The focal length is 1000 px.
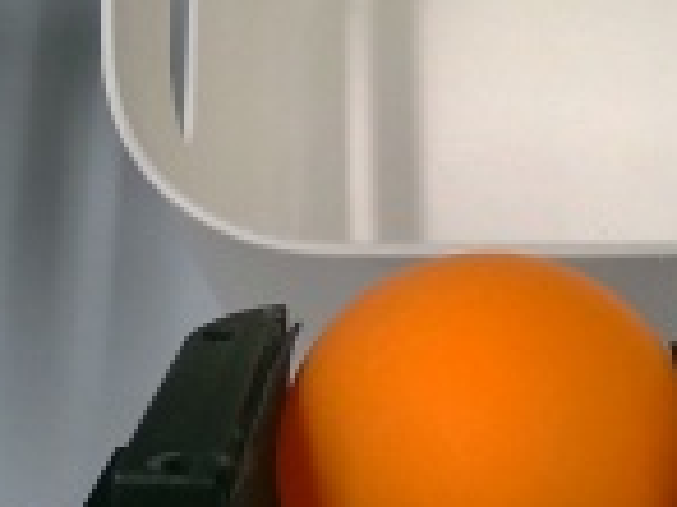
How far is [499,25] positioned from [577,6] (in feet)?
0.091

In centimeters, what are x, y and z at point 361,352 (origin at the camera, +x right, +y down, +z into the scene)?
(0.2, 0.8, 7.6)

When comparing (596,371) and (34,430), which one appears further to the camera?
(34,430)

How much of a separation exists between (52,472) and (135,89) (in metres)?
0.153

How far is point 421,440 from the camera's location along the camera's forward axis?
69mm

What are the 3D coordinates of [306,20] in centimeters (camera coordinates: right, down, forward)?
(-1.0, -7.5, 32.9)

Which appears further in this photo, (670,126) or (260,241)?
(670,126)

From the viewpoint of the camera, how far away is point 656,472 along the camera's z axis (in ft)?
0.235

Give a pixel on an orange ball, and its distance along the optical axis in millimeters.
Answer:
(485, 458), 67 millimeters

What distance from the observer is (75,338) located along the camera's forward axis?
0.984 feet

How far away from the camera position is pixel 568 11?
33.8 centimetres

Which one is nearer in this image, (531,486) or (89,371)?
(531,486)

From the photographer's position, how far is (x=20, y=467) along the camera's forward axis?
286 mm

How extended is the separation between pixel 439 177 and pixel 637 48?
8.2cm

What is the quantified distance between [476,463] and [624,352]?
0.016 metres

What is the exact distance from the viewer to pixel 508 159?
31.9 cm

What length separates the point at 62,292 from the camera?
30.5cm

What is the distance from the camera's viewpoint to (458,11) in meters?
0.339
